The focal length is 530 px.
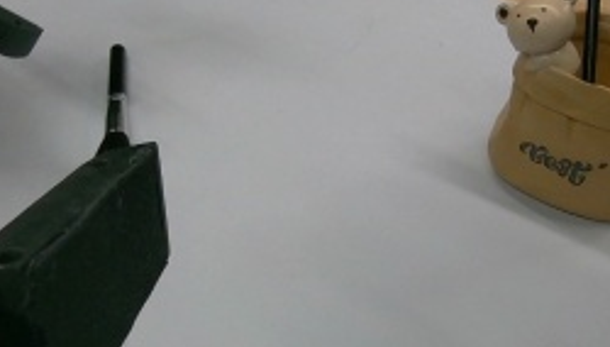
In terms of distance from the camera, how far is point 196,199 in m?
0.292

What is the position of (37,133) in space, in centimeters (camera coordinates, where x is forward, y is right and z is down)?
(35.4, -17.1, -2.7)

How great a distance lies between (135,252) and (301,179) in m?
0.211

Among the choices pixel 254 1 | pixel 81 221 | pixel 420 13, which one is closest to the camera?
pixel 81 221

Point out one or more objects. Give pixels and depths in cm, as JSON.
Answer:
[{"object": "cup", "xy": [589, 138], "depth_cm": 21.6}]

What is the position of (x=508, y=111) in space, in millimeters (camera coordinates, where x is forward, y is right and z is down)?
(249, 99, -30)

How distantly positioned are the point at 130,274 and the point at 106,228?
1.1 centimetres

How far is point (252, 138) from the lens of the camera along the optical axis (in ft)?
1.064

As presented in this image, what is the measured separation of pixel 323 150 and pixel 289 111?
0.045m

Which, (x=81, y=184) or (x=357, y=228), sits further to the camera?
(x=357, y=228)

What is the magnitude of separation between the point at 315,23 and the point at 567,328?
297 mm

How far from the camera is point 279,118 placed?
336mm

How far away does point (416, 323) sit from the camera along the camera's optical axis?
0.223 metres

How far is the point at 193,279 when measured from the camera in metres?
0.254

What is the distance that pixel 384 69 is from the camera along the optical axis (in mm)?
363

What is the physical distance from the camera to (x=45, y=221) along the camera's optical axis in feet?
0.230

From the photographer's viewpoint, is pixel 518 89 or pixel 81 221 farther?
pixel 518 89

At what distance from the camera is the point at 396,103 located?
332 millimetres
